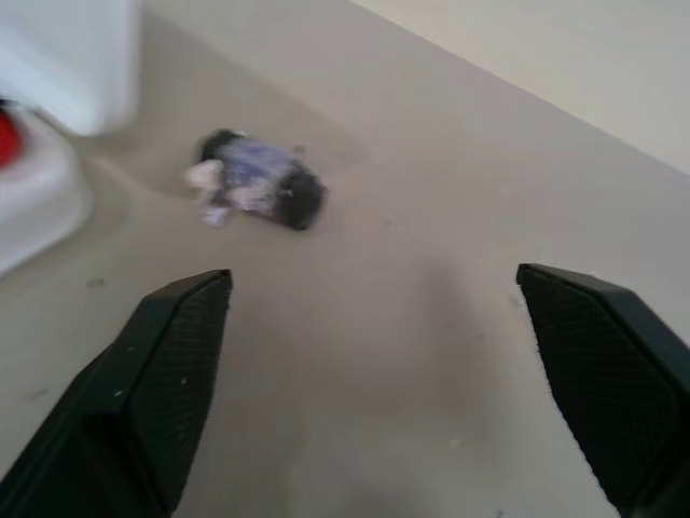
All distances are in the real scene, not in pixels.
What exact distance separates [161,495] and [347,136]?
5.45 inches

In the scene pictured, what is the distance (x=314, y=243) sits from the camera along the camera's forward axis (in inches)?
5.10

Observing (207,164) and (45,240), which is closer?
(45,240)

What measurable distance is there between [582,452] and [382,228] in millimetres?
83

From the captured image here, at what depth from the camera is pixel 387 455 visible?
7.9 cm

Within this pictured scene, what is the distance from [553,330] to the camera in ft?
0.282

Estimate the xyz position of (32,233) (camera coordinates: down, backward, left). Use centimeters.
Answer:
(-0.6, -10.3, 7.6)

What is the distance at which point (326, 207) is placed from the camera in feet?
0.462

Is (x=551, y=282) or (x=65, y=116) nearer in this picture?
(x=551, y=282)

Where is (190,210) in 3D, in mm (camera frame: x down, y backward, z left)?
(-14, -128, 45)

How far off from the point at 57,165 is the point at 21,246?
2.7 centimetres

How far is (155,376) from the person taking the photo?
6.2 cm

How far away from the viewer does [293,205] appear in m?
0.130

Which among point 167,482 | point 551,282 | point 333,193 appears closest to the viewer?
point 167,482

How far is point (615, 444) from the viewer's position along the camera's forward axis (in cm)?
6.7

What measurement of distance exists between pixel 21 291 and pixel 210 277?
52mm

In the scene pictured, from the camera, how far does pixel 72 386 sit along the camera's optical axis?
61mm

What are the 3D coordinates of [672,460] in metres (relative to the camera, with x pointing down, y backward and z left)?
(0.029, -0.060, -0.047)

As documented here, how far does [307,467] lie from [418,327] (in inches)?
1.77

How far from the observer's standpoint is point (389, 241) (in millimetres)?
136

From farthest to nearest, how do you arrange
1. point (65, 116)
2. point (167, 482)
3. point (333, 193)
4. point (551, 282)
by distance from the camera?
1. point (333, 193)
2. point (65, 116)
3. point (551, 282)
4. point (167, 482)

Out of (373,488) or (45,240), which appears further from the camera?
(45,240)

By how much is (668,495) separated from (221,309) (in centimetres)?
8.1
